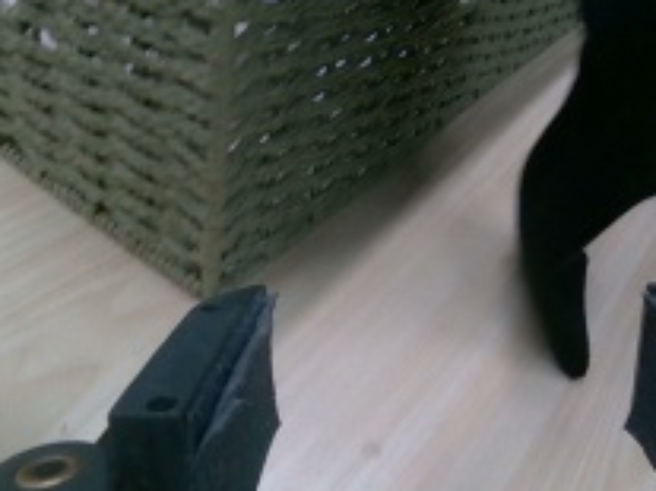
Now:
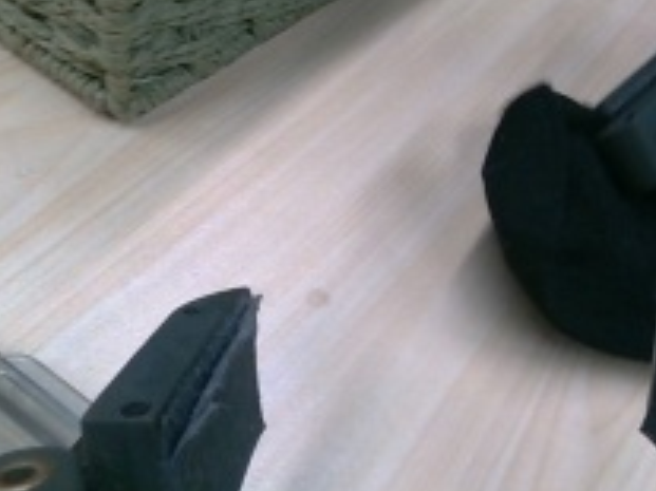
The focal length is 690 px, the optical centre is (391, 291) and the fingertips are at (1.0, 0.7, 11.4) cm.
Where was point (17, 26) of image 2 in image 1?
[132, 231]
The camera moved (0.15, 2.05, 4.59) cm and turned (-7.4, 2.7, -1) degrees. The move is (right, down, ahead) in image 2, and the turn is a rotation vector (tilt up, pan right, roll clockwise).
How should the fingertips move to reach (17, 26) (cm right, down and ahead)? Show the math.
Same point in image 1: (132, 231)
Lens distortion: small
Corrected for the turn = (132, 231) rotated by (7.4, -2.7, 1) degrees = (90, 133)
Shift in y = 133 − 26 = 107 px
Pixels from centre = 133 − 291 = -158 px
Depth = (focal length × move down − pixels from centre × move ahead) ÷ shift = (690 × 2.05 − (-158) × 4.59) ÷ 107 = (1414.5 − (-725.22)) ÷ 107 = 2139.72 ÷ 107 = 20.0 cm
Right of the camera ≈ -11.0 cm
Down from the camera ≈ -7.8 cm
From the fingertips = (right, down, depth) − fingertips = (-11.0, -7.8, 20.0) − (1.0, 0.7, 11.4) = (-12.0, -8.5, 8.6) cm
Between the fingers? no
